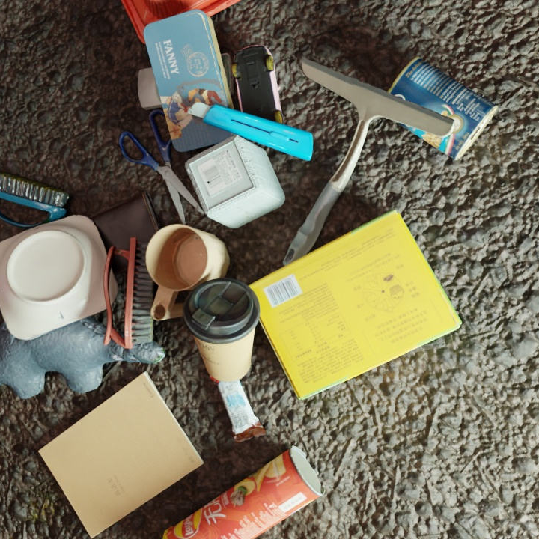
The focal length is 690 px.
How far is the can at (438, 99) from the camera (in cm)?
81.0
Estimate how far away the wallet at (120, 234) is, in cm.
98.0
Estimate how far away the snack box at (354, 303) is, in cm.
84.2
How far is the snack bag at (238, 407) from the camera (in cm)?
91.2
